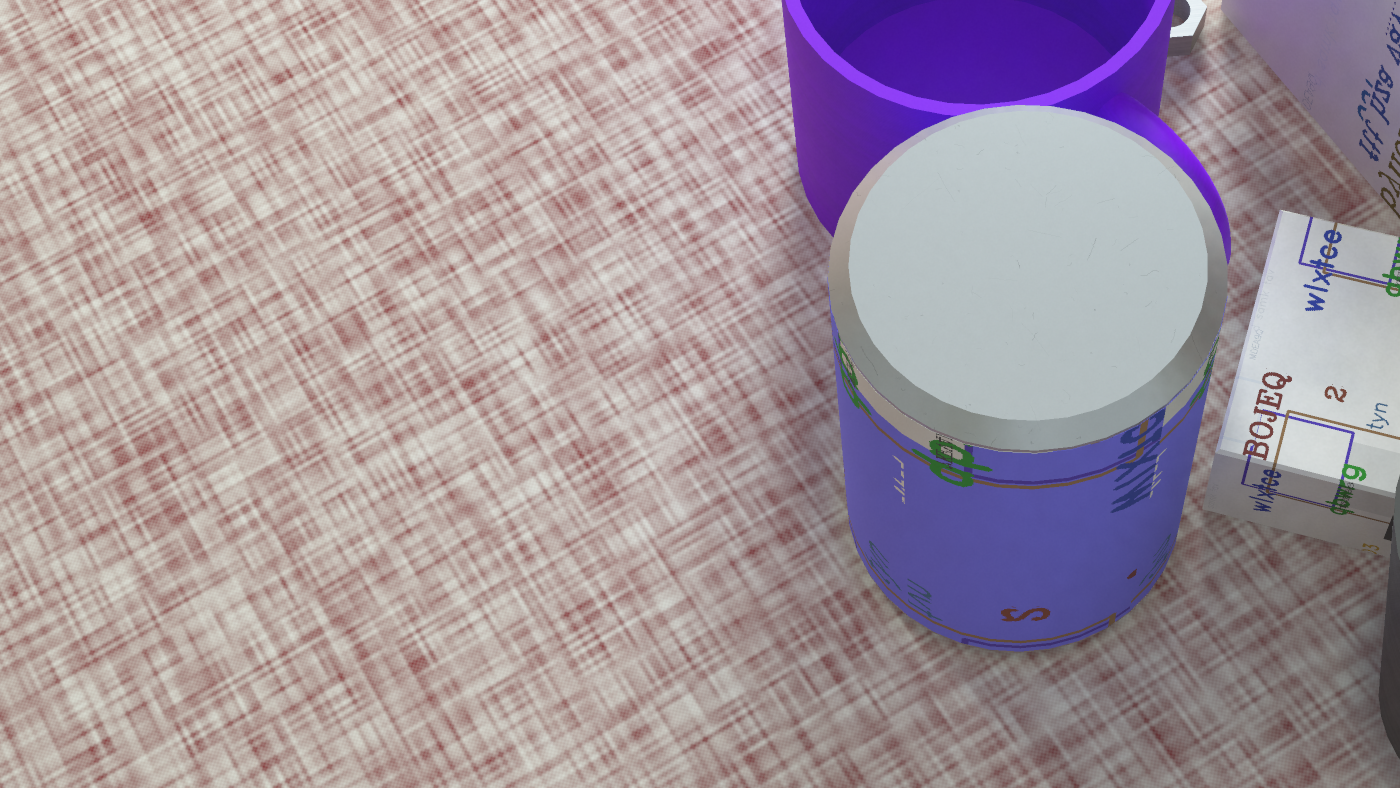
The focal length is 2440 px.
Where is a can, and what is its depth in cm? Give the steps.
Position in the image: (1022, 370)
Edges: (833, 338), (1201, 416)
Size in pixels = √((1201 − 833)² + (416 − 338)²) = 376 px
Real size ≈ 7.3 cm
Depth = focal length × real size / size in pixels = 2440 × 7.3 / 376 = 47.4 cm
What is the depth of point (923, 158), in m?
0.464
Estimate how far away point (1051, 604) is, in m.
0.506
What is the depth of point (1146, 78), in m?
0.527
